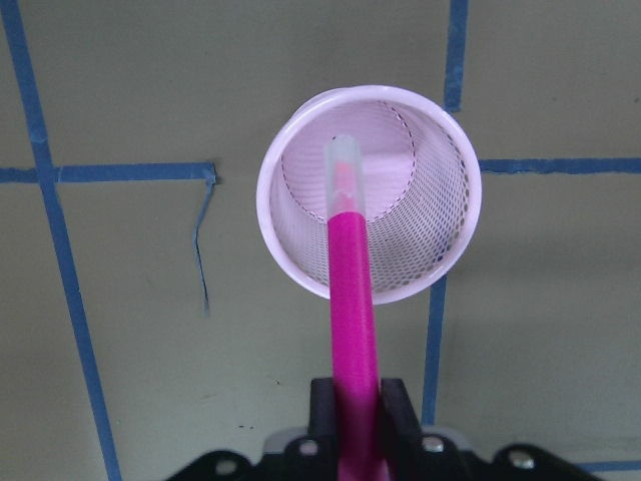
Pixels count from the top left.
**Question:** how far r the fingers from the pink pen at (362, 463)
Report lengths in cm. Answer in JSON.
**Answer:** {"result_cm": 2.3}

